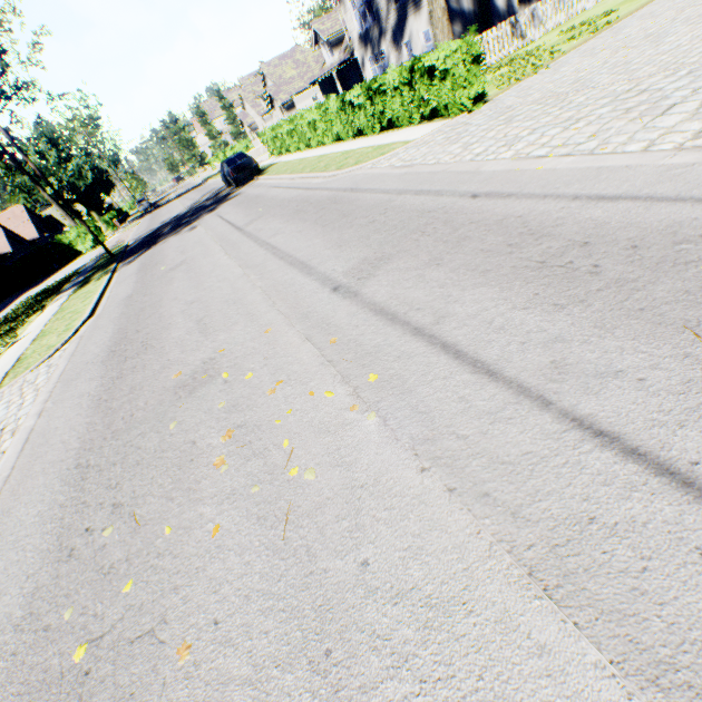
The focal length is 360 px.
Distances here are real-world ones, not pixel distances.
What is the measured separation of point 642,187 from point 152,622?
19.4ft

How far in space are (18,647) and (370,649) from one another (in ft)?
9.33

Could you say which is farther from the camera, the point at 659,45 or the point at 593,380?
the point at 659,45

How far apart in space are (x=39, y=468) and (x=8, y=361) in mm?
8425

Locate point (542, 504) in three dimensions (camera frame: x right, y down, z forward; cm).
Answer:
(105, 84, 197)

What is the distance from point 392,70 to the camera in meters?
11.7

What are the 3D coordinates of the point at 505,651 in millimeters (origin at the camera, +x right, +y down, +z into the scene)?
(685, 1333, 1592)

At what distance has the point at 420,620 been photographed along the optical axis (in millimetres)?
1803

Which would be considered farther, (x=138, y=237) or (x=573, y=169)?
(x=138, y=237)

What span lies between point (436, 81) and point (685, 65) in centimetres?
614

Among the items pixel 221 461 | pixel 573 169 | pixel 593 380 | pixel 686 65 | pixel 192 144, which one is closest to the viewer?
pixel 593 380

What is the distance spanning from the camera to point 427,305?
3.87 meters

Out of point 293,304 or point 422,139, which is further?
point 422,139

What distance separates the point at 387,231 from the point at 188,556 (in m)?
5.23

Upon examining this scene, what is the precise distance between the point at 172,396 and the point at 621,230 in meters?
5.47

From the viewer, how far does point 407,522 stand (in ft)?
7.23

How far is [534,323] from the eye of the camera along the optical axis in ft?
9.87

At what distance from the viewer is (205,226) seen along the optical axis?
50.3 ft

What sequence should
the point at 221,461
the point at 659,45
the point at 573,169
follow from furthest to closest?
1. the point at 659,45
2. the point at 573,169
3. the point at 221,461

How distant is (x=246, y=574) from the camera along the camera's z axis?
237 centimetres

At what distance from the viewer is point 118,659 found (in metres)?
2.30

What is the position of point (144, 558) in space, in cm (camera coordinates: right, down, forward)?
(-164, 165, 284)

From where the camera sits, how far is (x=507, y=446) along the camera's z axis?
2303 millimetres
